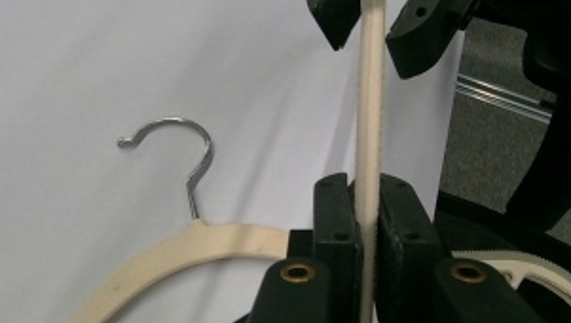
**dist the surface at (103, 14) to the surface at (283, 120)? Report lengths in mm. Just the number.**
162

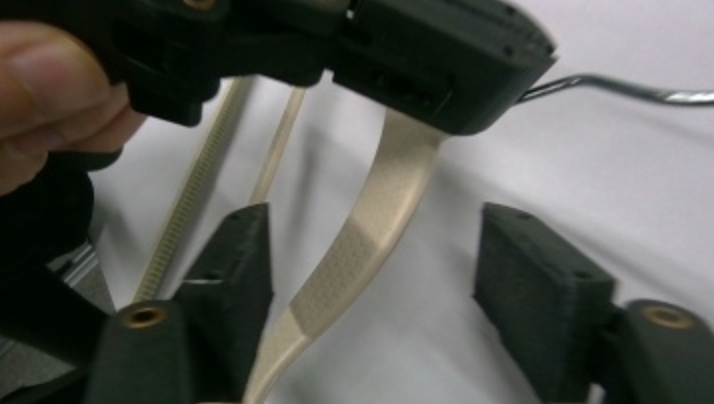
**dist the surface at (677, 239) to the surface at (117, 379)? Report lengths in mm. Just the number.**
125

